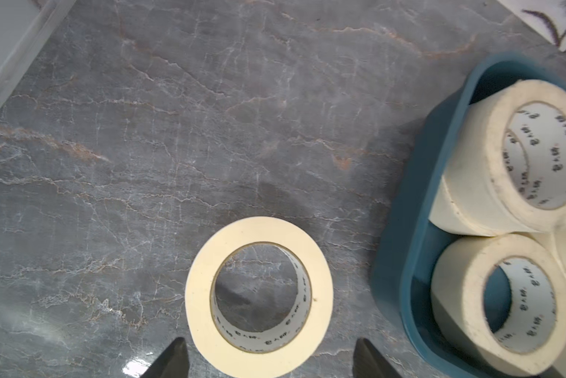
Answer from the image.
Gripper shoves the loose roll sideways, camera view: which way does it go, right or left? left
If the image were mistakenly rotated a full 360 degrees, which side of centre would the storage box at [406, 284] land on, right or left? right
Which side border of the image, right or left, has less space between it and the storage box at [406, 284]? right
